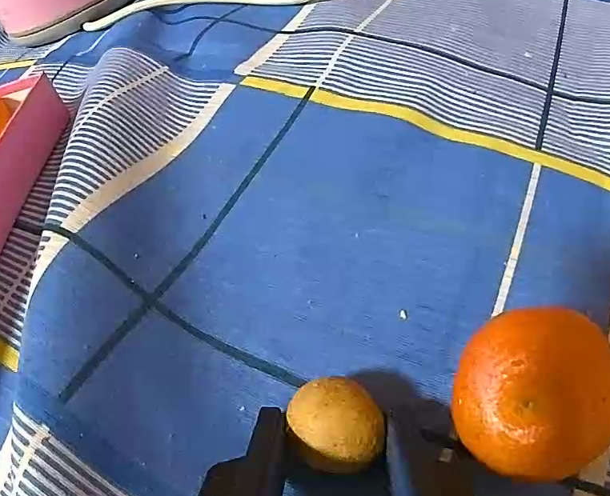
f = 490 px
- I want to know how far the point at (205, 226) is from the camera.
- Its depth is about 16.6 cm.
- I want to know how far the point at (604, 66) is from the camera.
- Its depth is about 19.0 cm.
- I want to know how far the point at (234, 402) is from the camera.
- Its depth is about 12.8 cm.
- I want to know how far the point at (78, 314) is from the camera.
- Its depth is about 12.9 cm.
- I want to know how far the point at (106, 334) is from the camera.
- Its depth is about 13.1 cm.
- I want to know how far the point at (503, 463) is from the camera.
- Its depth is about 9.2 cm.
